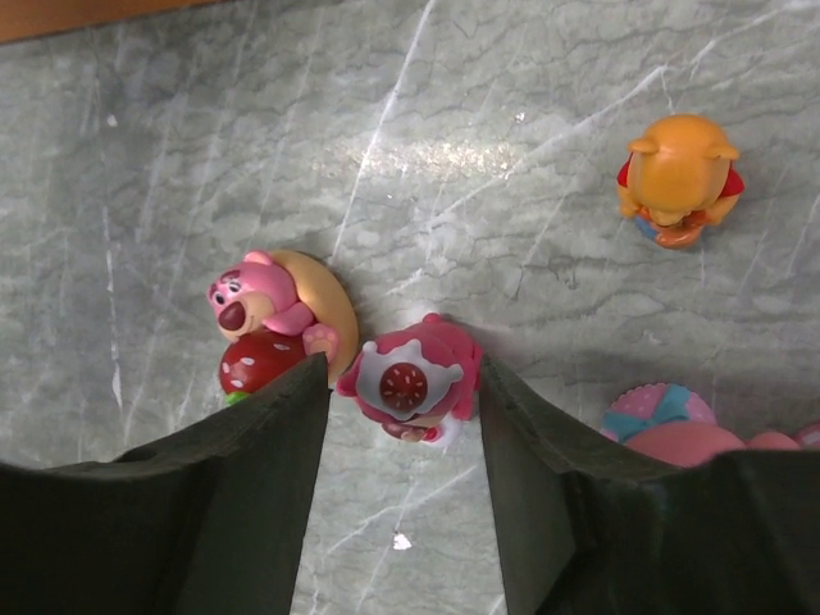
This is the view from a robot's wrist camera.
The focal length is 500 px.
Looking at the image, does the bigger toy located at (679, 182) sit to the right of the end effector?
Yes.
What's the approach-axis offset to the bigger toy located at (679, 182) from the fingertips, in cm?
1.9
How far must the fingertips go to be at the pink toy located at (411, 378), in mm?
10
